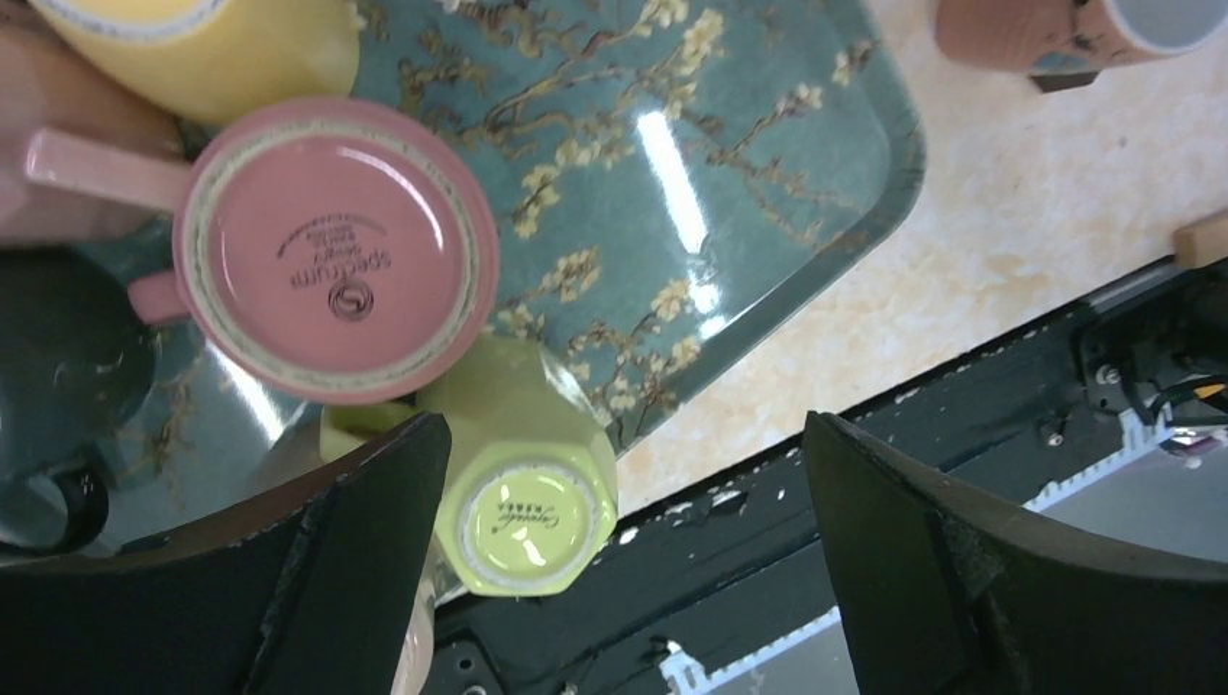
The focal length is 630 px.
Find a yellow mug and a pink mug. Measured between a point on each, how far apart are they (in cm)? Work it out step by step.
Yellow mug: at (203, 44), depth ≈ 16.7 cm
Pink mug: at (341, 254), depth ≈ 17.3 cm
Offset across the image ≈ 6.6 cm
Depth offset = 17.3 - 16.7 = 0.6 cm
Straight-line distance = √(offset across the image² + depth offset²) = √(6.6² + 0.6²) = 6.6 cm
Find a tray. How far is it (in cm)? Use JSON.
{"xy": [753, 188], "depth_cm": 32.3}
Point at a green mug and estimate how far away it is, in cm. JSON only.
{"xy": [522, 500], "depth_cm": 20.6}
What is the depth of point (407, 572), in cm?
12.2
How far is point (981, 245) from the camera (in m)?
0.373
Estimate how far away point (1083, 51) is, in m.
0.263
